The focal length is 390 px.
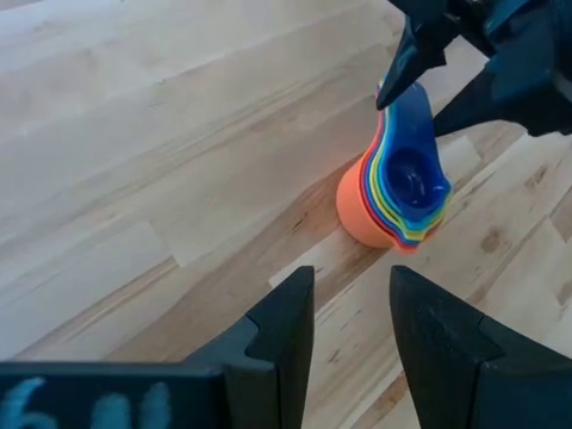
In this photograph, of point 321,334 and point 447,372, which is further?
point 321,334

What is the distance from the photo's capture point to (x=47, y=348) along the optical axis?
25.1 cm

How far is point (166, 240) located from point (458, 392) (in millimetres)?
253

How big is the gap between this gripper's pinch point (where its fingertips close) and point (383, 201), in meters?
0.179

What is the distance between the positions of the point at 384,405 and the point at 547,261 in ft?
0.848

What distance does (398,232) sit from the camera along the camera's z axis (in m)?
0.280

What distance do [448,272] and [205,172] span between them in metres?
0.243

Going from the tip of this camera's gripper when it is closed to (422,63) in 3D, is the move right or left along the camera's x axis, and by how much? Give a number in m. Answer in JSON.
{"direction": "right", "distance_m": 0.070}

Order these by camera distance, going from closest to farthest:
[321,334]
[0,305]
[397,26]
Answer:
[0,305], [321,334], [397,26]

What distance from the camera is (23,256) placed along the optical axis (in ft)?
0.851

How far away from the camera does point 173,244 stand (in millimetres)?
289

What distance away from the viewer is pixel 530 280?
0.393m

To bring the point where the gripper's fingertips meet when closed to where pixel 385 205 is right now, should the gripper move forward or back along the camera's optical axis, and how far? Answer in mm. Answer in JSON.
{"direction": "forward", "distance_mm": 169}

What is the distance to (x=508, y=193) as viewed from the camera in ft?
1.358

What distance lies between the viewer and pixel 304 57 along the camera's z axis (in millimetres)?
367

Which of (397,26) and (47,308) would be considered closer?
(47,308)

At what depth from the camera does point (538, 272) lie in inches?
15.72

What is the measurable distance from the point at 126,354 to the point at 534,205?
437 millimetres

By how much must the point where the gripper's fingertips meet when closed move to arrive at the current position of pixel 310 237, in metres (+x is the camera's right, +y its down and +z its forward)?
(0.001, 0.000, 0.216)

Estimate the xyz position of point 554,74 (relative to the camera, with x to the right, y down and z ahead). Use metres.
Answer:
(0.132, -0.069, 0.177)

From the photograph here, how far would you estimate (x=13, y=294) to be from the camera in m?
0.253

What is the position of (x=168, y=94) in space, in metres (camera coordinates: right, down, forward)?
(-0.092, -0.095, 0.316)

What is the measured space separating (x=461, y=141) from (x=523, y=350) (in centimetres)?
39.8

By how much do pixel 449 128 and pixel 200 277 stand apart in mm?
225

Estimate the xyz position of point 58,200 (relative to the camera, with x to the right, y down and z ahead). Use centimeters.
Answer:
(-15.2, -0.9, 27.3)

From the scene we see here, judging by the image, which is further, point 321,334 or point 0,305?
point 321,334

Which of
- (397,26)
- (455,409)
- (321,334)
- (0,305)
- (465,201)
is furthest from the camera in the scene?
(397,26)
